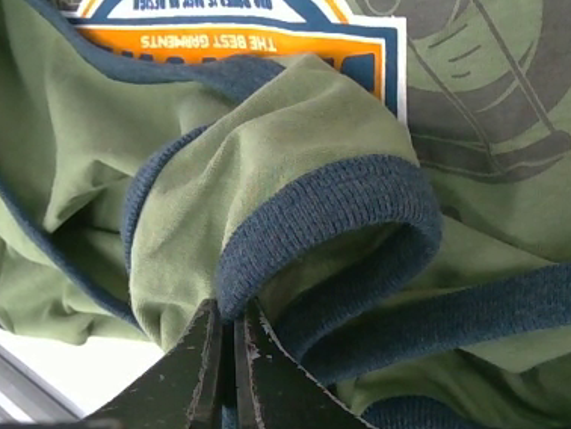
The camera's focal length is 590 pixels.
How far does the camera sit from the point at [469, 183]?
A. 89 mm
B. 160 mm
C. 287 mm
B.
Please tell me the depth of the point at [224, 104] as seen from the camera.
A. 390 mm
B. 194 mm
B.
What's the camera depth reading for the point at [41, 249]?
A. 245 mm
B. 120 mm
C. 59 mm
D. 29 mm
A.
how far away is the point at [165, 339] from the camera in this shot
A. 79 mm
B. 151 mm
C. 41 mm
B.
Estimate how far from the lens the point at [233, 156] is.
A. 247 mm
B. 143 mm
B.
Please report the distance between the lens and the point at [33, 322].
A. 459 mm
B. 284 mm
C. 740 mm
B.
